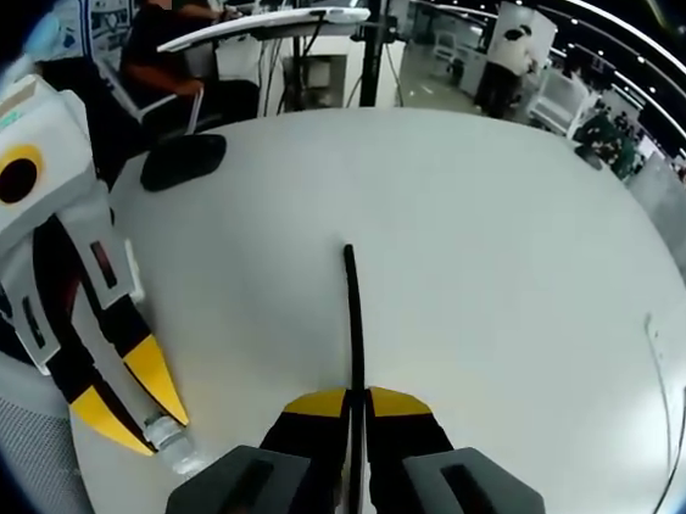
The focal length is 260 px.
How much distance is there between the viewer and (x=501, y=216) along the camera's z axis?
21.3 centimetres

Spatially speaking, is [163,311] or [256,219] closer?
[163,311]

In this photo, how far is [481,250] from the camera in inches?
7.25

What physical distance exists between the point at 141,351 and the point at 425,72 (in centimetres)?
455.8

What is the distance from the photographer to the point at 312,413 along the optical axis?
0.249 ft

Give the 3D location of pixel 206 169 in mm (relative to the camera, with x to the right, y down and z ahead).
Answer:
(-131, -85, 214)

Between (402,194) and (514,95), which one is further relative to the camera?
(514,95)

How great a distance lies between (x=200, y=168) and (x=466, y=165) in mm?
284

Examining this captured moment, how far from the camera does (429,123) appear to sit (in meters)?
0.321

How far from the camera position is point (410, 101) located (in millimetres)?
2305

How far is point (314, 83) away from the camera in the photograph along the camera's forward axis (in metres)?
1.856

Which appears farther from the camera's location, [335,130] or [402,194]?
[335,130]

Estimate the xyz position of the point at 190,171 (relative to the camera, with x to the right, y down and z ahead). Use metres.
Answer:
(-0.146, -0.083, 0.206)

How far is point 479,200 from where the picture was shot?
223 mm

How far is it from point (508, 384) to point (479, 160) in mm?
261

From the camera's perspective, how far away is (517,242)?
19.4 centimetres

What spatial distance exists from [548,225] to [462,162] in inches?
4.89
